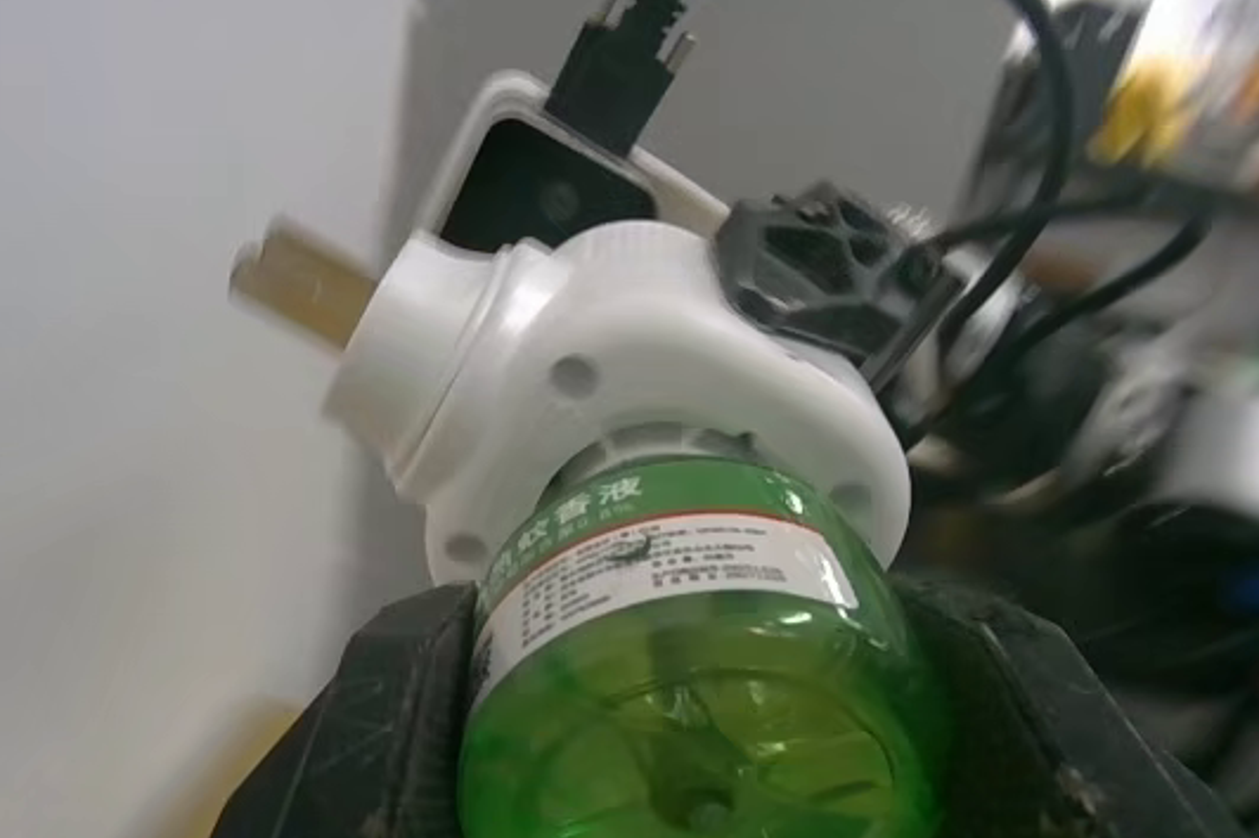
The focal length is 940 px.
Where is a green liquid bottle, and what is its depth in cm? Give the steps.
Position in the image: (696, 746)
Edges: (477, 677), (947, 732)
Span in pixels = √((947 - 477)² + (732 - 677)²) = 473 px
Actual span ≈ 3.9 cm
Depth = focal length · actual span / span in pixels = 940 · 3.9 / 473 = 7.8 cm
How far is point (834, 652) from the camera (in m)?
0.071
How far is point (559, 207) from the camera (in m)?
0.189
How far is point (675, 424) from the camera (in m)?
0.108
